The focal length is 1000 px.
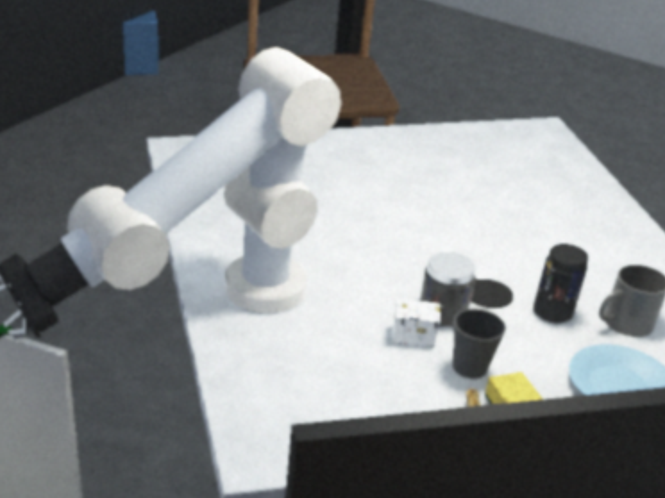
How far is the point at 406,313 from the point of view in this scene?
160.0 cm

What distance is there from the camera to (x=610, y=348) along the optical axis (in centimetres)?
162.8

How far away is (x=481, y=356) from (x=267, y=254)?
378 mm

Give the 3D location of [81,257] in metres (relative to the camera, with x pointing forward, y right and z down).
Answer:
(1.382, -0.352, 0.011)

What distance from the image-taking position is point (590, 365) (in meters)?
1.604

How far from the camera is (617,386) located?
5.157ft

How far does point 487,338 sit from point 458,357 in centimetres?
6.4

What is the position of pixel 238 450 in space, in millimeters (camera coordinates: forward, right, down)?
(1382, -132, 284)

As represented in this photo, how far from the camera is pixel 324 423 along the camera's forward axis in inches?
31.14

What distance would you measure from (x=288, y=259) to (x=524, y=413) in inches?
34.28

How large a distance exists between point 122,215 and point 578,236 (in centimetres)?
94.0

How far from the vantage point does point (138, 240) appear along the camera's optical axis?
138.2 centimetres

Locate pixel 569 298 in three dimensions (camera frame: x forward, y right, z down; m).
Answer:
(1.668, 0.386, 0.084)

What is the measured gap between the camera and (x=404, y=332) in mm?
1606

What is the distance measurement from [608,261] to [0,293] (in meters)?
1.089

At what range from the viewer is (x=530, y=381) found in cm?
151.1

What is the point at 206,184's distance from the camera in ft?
4.743
